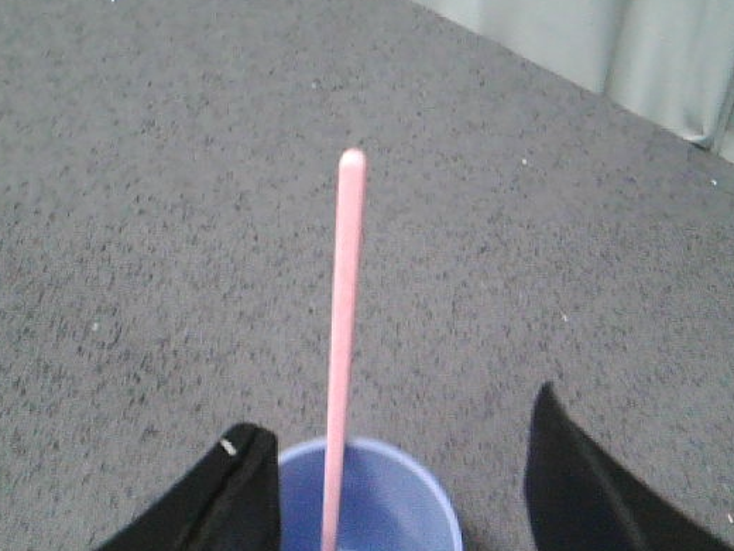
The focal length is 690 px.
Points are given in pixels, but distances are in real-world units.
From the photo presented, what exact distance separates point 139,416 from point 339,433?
0.19 m

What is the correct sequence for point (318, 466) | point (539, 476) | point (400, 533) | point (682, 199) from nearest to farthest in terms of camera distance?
point (539, 476) → point (318, 466) → point (400, 533) → point (682, 199)

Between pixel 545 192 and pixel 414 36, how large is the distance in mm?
183

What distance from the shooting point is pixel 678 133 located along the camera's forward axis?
514mm

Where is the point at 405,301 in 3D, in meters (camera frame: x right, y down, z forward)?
(0.023, 0.015, 0.411)

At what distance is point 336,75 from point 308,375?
252 millimetres

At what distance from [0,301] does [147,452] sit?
12.6 cm

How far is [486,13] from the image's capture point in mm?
552

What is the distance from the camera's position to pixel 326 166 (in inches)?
18.55

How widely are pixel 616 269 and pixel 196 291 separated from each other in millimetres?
259

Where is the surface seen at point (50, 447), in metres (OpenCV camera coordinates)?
(-0.154, 0.084, 0.345)

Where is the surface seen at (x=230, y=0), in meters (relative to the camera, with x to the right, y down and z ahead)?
(-0.110, -0.222, 0.570)

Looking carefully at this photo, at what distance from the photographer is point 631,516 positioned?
80mm

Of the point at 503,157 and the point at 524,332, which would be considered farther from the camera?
the point at 503,157

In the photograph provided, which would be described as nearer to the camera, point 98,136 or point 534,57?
point 98,136

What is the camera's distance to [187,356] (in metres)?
0.38

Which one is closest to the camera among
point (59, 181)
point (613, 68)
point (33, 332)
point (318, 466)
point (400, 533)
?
point (318, 466)

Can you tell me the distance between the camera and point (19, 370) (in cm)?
36.7

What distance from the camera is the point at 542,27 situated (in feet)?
1.73

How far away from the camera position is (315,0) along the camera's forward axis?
0.58m

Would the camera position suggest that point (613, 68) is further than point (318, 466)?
Yes

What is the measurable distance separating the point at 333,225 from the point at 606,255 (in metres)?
0.18

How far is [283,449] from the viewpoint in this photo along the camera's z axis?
0.35m
